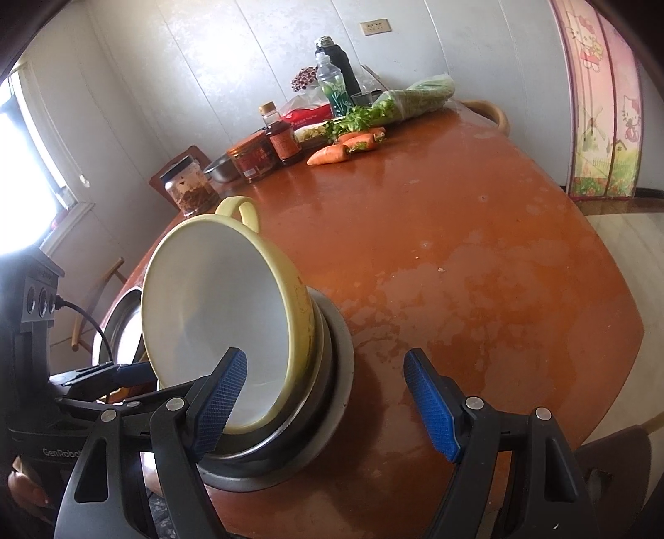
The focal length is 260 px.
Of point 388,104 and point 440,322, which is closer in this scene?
point 440,322

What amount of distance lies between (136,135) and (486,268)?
179.4 cm

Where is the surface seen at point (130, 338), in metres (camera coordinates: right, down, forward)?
(-0.258, 0.073, 0.260)

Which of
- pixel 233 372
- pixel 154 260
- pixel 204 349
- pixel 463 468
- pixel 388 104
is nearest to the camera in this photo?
pixel 463 468

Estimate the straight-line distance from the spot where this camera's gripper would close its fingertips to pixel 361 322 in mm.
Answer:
70

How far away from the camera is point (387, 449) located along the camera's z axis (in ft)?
0.412

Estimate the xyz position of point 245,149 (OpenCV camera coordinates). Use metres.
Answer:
(-0.176, -0.292, 0.482)

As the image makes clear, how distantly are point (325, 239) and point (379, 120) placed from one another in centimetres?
35.0

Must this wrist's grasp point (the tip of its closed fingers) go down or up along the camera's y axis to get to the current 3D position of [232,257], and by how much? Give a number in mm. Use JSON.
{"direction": "up", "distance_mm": 51}

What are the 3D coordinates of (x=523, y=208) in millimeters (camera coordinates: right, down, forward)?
(209, -80, 205)

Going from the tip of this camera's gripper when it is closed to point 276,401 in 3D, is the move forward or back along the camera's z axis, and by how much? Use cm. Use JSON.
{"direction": "back", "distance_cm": 2.8}

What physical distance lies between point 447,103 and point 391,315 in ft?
2.302

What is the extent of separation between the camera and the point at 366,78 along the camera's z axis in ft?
2.378

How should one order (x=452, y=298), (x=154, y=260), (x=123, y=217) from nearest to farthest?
1. (x=154, y=260)
2. (x=452, y=298)
3. (x=123, y=217)

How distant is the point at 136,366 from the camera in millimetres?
160

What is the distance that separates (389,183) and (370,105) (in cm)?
49.8

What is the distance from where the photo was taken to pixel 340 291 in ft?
0.738

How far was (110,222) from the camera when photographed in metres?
0.941

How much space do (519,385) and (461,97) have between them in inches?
52.01

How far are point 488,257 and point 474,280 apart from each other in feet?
0.096

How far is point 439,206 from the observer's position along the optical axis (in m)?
0.254

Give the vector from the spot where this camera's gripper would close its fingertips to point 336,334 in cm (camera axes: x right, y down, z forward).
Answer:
(0.4, -0.9, 0.6)

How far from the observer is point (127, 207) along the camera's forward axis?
1043mm

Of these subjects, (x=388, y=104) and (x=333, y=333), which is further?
(x=388, y=104)

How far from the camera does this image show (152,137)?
1162mm

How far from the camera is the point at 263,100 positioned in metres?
1.027

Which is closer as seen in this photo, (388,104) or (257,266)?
(257,266)
